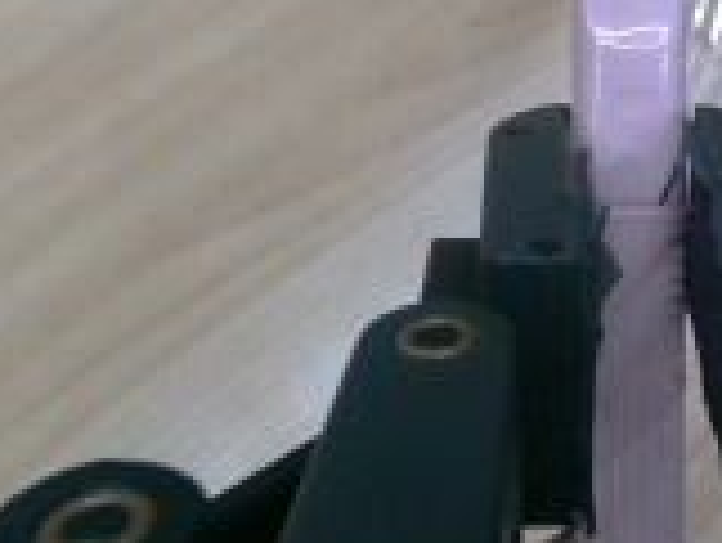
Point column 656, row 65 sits 93 mm from the camera.
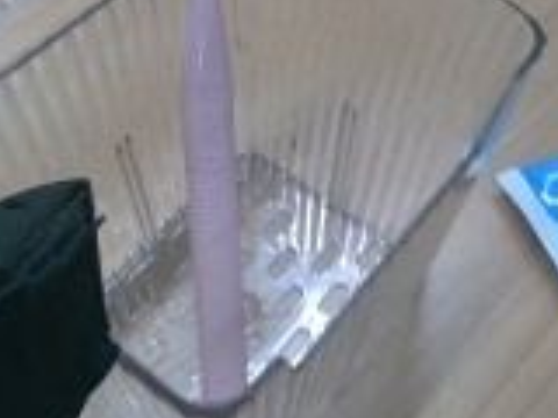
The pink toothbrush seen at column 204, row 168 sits 180 mm from the camera.
